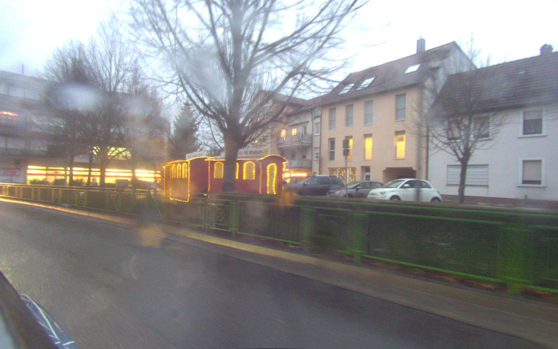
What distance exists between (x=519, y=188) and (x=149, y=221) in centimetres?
2076

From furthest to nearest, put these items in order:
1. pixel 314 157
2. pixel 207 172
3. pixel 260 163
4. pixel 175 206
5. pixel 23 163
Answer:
pixel 23 163, pixel 314 157, pixel 207 172, pixel 260 163, pixel 175 206

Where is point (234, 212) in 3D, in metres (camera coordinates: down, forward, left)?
(0.88, 6.73, 0.92)

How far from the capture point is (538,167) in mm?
17204

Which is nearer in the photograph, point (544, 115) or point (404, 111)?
point (544, 115)

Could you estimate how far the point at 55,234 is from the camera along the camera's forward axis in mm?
7433

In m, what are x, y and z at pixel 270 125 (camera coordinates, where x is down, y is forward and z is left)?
(-1.40, 8.70, 0.12)

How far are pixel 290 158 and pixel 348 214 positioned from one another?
31.7 metres

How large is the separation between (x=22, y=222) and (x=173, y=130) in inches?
565

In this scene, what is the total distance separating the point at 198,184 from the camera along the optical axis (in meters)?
13.6

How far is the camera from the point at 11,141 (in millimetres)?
34235

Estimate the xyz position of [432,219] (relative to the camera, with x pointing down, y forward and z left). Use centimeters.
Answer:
(63, 408, -222)

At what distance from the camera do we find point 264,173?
11.3m

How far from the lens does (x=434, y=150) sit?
70.5 ft

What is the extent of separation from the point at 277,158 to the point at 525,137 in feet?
52.9

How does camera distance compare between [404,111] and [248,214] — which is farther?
[404,111]

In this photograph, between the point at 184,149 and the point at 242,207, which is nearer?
the point at 242,207

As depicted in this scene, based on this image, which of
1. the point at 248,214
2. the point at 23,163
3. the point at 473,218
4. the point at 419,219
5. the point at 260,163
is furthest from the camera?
the point at 23,163

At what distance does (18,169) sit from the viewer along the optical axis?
1372 inches

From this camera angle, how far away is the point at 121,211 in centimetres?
1062

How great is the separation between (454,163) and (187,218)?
19.5 m

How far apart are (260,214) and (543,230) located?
448 cm

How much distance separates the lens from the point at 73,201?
521 inches
